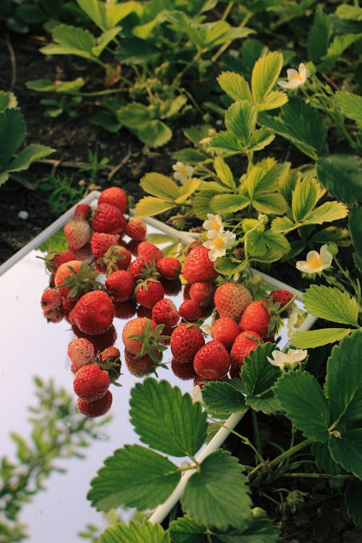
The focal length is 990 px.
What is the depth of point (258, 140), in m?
0.839
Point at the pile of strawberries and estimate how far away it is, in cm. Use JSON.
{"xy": [145, 289], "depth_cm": 80.9}
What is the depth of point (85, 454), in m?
0.749
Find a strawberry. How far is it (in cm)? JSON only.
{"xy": [143, 337], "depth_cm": 76.5}
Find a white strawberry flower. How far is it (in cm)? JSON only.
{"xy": [287, 358], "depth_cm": 69.0}
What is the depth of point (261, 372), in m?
0.695
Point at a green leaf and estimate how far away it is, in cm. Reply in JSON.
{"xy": [133, 480], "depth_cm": 62.7}
